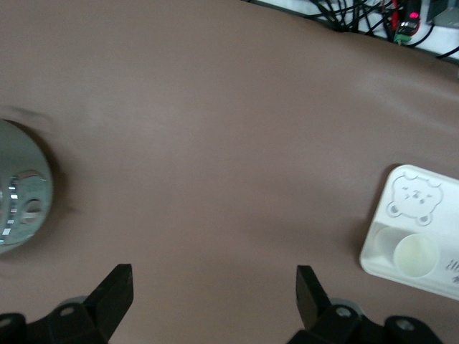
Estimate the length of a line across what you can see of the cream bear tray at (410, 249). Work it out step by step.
True size ≈ 22.1 cm
Edge pixels: (407, 284), (440, 175)
Size in the image = sqrt((440 - 407)^2 + (284 - 175)^2) = 114 px
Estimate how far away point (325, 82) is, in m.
0.51
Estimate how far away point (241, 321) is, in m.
0.55
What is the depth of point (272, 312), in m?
0.55
